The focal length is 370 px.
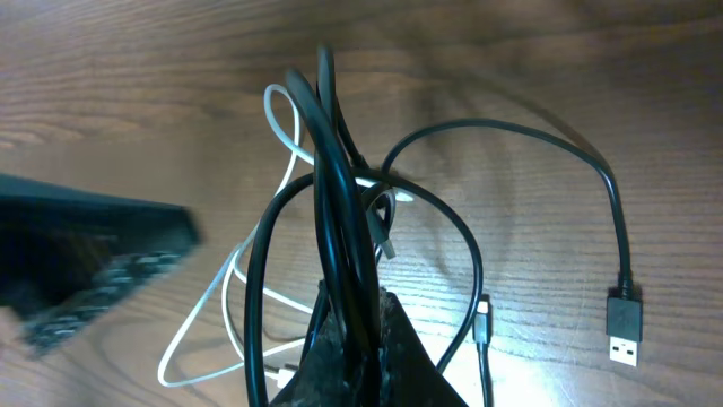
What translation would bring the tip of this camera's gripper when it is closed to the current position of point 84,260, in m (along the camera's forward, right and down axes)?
(0.027, -0.092, -0.015)

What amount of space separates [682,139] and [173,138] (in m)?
0.356

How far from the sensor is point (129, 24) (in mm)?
341

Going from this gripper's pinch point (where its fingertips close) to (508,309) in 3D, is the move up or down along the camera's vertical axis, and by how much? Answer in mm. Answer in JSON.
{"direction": "down", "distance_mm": 29}

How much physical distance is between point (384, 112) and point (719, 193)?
18.0cm

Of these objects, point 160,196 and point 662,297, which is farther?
point 160,196

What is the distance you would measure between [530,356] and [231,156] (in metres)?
0.255

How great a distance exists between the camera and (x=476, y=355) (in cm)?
22.6

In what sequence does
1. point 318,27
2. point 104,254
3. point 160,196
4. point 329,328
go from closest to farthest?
point 329,328 → point 104,254 → point 318,27 → point 160,196

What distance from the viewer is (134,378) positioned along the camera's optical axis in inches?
14.07

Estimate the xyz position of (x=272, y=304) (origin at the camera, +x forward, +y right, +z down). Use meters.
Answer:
(0.287, -0.067, 0.081)

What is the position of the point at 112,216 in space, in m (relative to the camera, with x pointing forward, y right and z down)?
(0.119, -0.080, 0.005)

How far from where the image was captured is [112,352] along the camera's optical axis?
1.215 ft

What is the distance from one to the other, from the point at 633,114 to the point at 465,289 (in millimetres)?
132

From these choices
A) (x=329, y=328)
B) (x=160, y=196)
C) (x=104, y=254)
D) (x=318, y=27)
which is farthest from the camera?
(x=160, y=196)

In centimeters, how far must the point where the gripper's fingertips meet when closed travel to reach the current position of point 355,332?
2.4

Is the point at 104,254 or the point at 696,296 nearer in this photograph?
the point at 104,254

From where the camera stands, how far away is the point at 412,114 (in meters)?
0.236

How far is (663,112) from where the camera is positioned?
7.25 inches

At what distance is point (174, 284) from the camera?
330mm

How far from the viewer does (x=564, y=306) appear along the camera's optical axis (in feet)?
0.675

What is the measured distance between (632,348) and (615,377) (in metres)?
0.019

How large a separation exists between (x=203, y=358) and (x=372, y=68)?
0.279 m

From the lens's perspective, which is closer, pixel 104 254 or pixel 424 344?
pixel 104 254

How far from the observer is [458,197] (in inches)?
8.93

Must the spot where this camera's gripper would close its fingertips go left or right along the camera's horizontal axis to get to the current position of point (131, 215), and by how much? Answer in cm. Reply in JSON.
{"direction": "left", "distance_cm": 7.4}

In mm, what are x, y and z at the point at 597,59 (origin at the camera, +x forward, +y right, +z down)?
(195, 128, -76)
